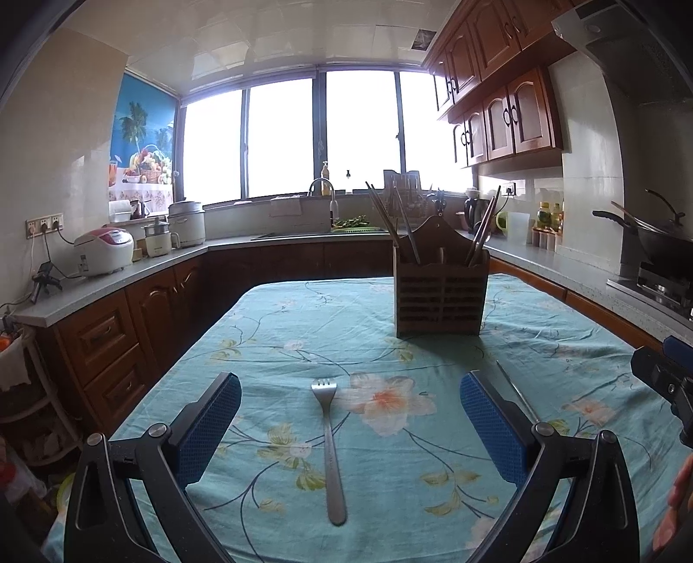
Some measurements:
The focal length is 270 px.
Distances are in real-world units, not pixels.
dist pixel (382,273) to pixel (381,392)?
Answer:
4.3 ft
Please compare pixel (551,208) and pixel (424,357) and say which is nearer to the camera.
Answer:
Pixel (424,357)
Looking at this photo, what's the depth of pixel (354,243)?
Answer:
5.0 ft
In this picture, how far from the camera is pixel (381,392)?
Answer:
1.0 ft
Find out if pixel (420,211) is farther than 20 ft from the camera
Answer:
No
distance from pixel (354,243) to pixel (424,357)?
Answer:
4.0 ft
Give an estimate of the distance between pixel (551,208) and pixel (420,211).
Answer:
3.2 ft
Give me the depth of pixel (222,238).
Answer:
6.6 ft
